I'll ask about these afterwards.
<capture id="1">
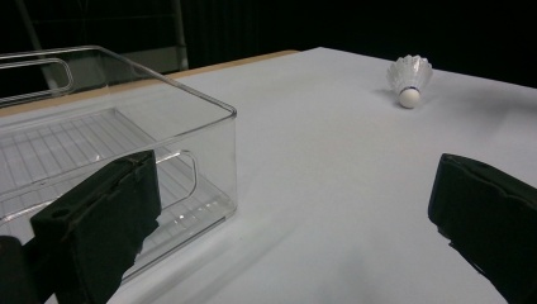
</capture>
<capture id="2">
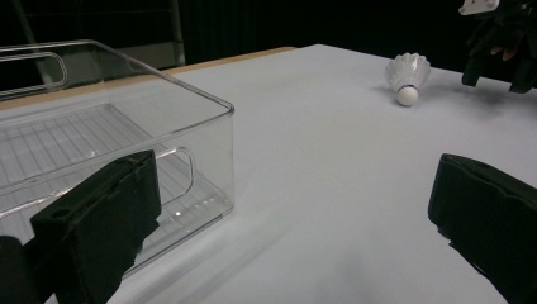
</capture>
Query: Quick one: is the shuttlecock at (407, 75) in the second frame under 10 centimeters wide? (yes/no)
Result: yes
